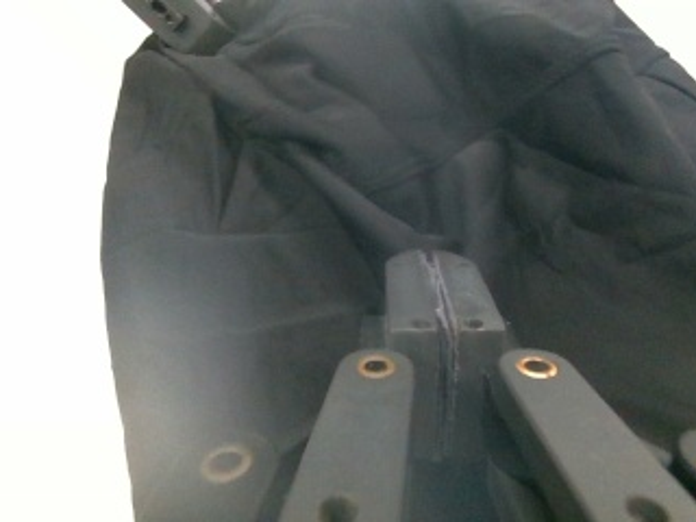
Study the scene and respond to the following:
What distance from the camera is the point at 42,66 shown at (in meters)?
0.262

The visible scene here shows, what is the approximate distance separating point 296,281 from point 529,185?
0.295 feet

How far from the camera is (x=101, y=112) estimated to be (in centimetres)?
24.0

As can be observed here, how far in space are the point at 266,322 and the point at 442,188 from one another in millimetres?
77

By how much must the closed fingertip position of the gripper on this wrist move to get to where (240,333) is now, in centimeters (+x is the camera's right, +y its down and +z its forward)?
(-5.0, 1.6, 3.6)

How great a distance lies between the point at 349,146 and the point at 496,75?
0.205 ft

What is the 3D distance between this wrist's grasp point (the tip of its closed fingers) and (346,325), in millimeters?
44

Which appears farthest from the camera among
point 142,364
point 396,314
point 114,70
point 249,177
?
point 114,70

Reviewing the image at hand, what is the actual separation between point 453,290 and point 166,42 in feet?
0.633

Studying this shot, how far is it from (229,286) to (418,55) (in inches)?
4.71

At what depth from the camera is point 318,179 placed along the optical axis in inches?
6.87

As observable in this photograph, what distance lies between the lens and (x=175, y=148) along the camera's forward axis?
0.639ft

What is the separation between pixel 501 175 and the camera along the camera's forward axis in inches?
6.72

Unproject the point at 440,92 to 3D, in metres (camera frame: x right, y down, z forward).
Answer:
(0.037, -0.067, 0.184)

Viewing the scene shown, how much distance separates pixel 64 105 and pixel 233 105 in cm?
10.9

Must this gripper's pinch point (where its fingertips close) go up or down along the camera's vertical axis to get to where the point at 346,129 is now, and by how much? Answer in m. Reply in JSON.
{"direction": "up", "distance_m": 0.056}

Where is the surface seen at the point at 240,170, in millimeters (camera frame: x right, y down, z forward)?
(-42, -36, 189)

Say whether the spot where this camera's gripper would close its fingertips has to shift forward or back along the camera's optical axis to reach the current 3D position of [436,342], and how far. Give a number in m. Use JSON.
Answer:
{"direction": "back", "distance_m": 0.030}

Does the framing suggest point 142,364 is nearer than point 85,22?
Yes

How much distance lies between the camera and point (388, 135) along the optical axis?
179 mm

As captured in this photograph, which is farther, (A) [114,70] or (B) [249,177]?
(A) [114,70]

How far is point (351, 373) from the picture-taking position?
7.2 cm

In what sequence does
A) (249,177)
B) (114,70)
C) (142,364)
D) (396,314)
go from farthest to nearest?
1. (114,70)
2. (249,177)
3. (142,364)
4. (396,314)

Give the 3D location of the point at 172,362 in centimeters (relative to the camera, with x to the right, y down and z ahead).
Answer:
(-5.0, 2.9, 14.0)

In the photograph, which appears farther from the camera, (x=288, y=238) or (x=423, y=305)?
(x=288, y=238)

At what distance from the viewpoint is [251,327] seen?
150mm

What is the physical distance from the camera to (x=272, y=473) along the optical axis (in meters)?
0.056
